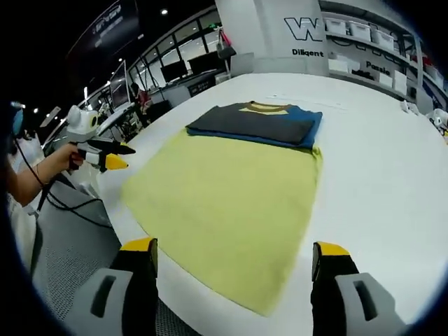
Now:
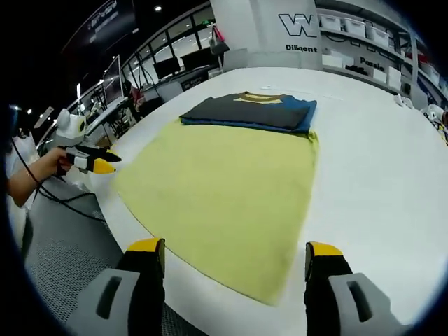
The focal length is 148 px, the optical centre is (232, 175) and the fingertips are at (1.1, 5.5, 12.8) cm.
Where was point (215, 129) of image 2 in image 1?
[220, 141]
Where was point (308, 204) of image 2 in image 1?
[308, 221]
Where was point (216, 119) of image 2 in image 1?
[222, 131]
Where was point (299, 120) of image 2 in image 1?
[304, 134]
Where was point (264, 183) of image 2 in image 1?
[266, 201]
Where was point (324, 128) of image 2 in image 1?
[328, 142]
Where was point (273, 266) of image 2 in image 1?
[270, 280]
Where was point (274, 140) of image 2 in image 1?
[278, 155]
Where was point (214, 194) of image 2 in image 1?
[217, 210]
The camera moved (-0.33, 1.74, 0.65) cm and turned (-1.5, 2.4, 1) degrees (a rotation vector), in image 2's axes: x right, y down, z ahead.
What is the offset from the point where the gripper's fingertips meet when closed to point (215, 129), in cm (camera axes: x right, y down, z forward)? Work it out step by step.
In image 1: (220, 141)
Lens distortion: small
Corrected for the turn = (220, 141) rotated by (1.5, -2.4, -1) degrees = (213, 137)
Parallax in y = 137 - 129 = 8 px, too small to triangulate
Estimated depth ≈ 29.5 cm
Right of the camera ≈ -3.4 cm
Down from the camera ≈ -9.6 cm
Offset = (right, down, depth) - fingertips = (-3.4, -9.6, 29.5) - (1.1, 5.5, 12.8) = (-4.5, -15.1, 16.7) cm
Between the fingers? no
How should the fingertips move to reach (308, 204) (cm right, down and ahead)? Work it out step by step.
In image 1: (308, 221)
Lens distortion: too large to triangulate
Estimated depth ≈ 14.6 cm
Right of the camera ≈ 8.4 cm
Down from the camera ≈ 3.3 cm
Offset = (right, down, depth) - fingertips = (8.4, 3.3, 14.6) - (1.1, 5.5, 12.8) = (7.3, -2.2, 1.8) cm
Between the fingers? no
